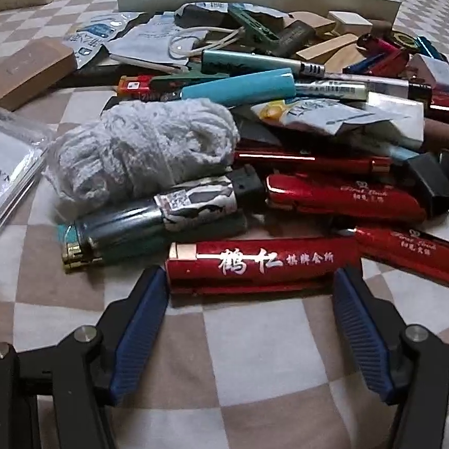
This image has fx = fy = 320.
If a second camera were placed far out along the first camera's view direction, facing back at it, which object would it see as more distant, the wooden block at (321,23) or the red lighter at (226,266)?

The red lighter

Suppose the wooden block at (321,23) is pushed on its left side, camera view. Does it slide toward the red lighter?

No

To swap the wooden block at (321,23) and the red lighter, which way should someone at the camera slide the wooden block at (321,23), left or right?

Left

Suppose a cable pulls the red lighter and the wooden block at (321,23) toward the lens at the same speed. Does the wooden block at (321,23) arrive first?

No

